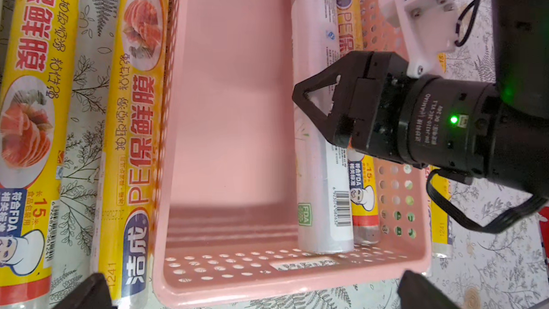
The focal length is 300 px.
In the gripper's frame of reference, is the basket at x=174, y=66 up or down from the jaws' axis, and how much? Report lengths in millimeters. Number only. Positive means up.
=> 22
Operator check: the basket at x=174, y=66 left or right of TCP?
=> left
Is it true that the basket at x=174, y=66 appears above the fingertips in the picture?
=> yes
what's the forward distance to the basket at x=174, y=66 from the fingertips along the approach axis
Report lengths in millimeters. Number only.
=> 130
